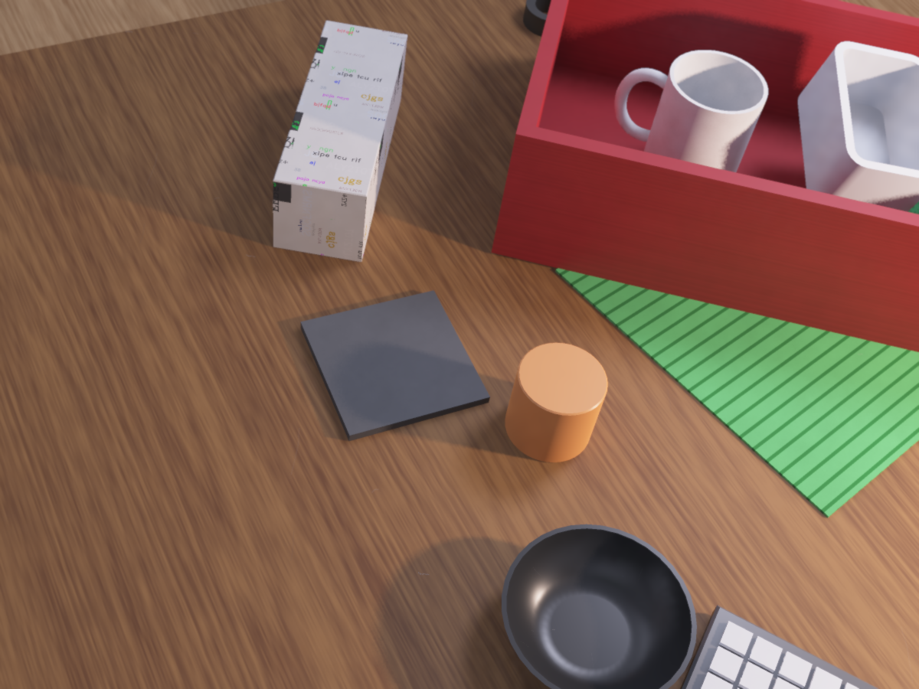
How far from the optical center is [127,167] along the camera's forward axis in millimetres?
912

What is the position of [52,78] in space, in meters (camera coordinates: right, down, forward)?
(-0.340, -0.222, 0.967)

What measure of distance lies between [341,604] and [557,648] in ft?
0.434

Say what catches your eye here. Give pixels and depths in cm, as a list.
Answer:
- cylinder (555, 402): 74.5 cm
- bin (874, 125): 95.4 cm

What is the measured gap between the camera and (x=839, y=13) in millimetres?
959

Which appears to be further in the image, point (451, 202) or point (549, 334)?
point (451, 202)

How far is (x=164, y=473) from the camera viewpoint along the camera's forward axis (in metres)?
0.742

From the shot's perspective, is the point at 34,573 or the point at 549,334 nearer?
the point at 34,573

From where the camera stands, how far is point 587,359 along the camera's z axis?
2.529 feet

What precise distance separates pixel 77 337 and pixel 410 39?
43.7 centimetres

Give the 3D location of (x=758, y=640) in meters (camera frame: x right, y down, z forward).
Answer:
(0.181, 0.179, 0.700)

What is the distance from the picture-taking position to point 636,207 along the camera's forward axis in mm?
835

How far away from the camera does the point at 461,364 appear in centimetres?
81.9

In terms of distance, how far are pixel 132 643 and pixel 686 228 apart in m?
0.469

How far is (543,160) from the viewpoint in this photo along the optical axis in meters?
0.819

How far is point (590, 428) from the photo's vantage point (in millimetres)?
771

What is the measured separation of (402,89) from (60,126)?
0.287 m

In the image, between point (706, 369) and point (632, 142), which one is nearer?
point (706, 369)
